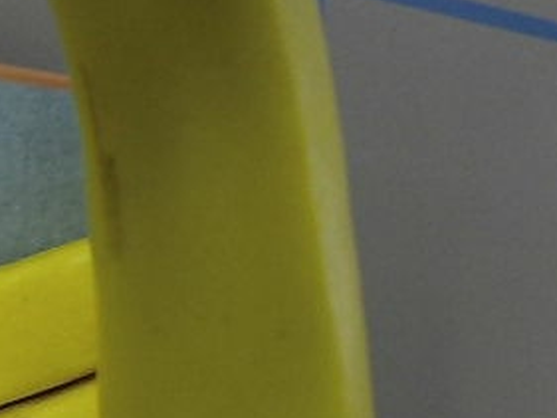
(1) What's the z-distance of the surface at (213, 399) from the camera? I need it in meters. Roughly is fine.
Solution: Roughly 0.12 meters
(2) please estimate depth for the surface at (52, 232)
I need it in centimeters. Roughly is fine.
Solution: Roughly 23 centimeters
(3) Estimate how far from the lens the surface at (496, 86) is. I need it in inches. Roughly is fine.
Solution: Roughly 15 inches
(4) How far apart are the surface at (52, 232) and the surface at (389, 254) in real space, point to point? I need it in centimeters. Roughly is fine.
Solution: Roughly 15 centimeters
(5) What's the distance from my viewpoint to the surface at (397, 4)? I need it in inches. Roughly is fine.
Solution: Roughly 14 inches
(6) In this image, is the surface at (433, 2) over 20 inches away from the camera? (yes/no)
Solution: No
